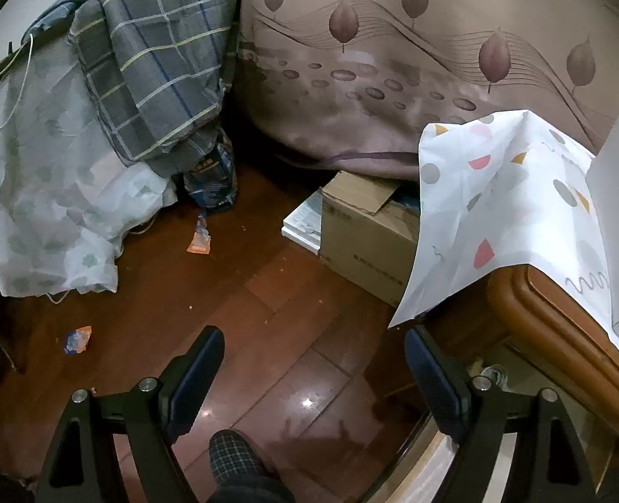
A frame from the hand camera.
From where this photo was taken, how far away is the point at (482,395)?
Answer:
2.4 inches.
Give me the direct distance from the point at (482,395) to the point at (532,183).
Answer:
Around 7.4 inches, point to point.
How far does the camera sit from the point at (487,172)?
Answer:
Looks like 12.4 inches.
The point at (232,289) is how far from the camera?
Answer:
Looks like 25.5 inches.
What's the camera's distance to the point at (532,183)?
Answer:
Around 6.1 inches.
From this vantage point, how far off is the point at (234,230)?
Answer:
30.1 inches from the camera.
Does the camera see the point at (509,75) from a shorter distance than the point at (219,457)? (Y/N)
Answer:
Y.
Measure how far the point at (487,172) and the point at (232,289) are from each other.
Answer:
Roughly 23.7 inches in a straight line.
